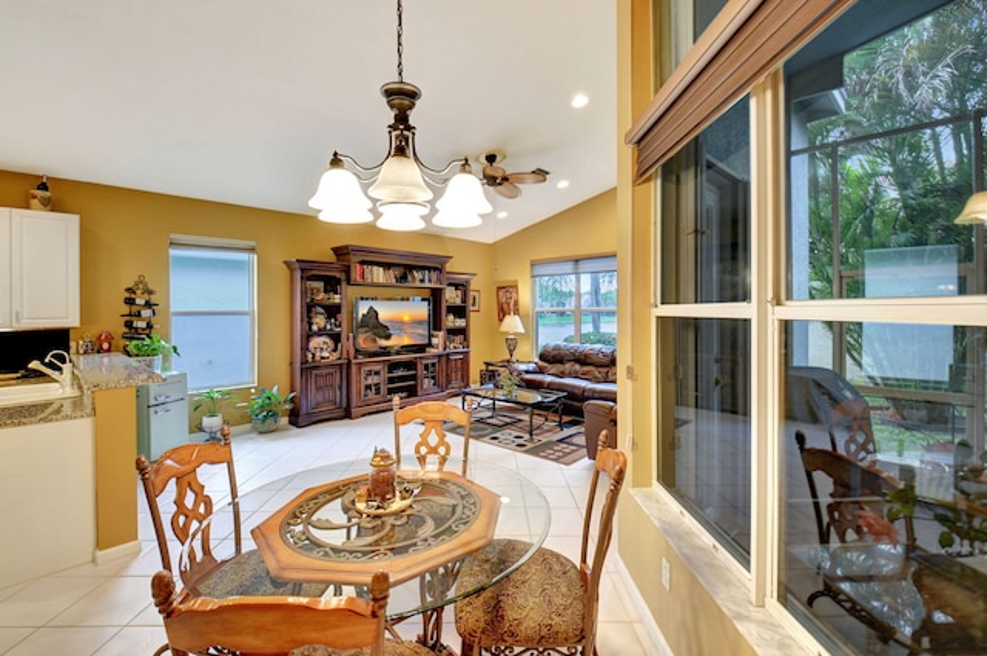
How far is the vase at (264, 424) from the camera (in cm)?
509.4
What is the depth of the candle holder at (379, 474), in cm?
163.2
